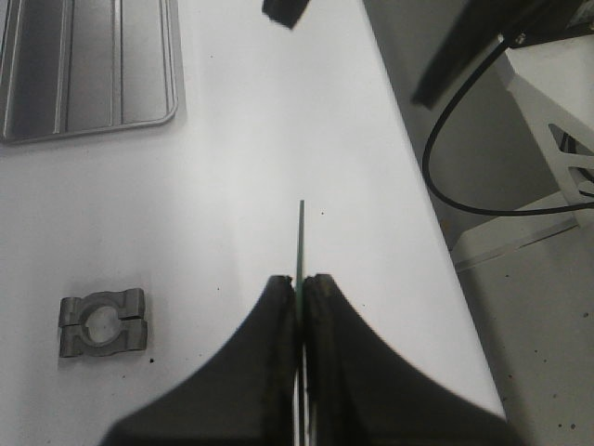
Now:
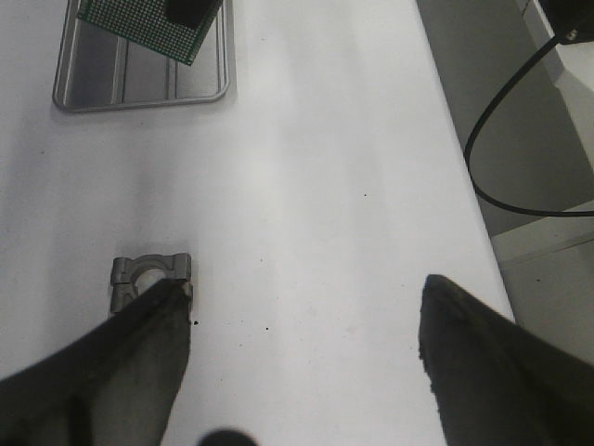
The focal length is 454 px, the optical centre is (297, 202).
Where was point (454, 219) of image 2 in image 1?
[412, 233]
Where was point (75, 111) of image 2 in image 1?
[16, 142]
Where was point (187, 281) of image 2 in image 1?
[140, 317]
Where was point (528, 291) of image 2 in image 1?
[498, 288]
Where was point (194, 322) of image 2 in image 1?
[150, 360]
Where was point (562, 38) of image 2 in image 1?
[511, 42]
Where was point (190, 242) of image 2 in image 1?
[143, 275]
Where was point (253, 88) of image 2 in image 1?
[203, 108]
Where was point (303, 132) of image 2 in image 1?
[257, 151]
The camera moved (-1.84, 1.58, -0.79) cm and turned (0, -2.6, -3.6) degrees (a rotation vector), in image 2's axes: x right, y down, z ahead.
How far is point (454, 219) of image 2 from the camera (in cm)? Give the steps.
In image 1: (412, 233)
Lens distortion: small
Corrected for the turn = (412, 233) rotated by (0, 2.6, 3.6) degrees = (432, 241)
Disparity in x = 432 − 454 = -22 px
Pixels from centre = 432 − 297 = 135 px
Depth = (focal length × move right − pixels from centre × move ahead) ÷ disparity = (454 × (-1.84) − 135 × (-0.79)) ÷ (-22) = (-835.36 − (-106.65)) ÷ (-22) = -728.71 ÷ (-22) = 33.1 cm
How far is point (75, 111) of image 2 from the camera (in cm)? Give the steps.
In image 1: (16, 142)
Lens distortion: small
Corrected for the turn = (16, 142) rotated by (0, 2.6, 3.6) degrees = (48, 127)
Disparity in x = 48 − 75 = -27 px
Pixels from centre = 48 − 297 = -249 px
Depth = (focal length × move right − pixels from centre × move ahead) ÷ disparity = (454 × (-1.84) − (-249) × (-0.79)) ÷ (-27) = (-835.36 − 196.71) ÷ (-27) = -1032.07 ÷ (-27) = 38.2 cm
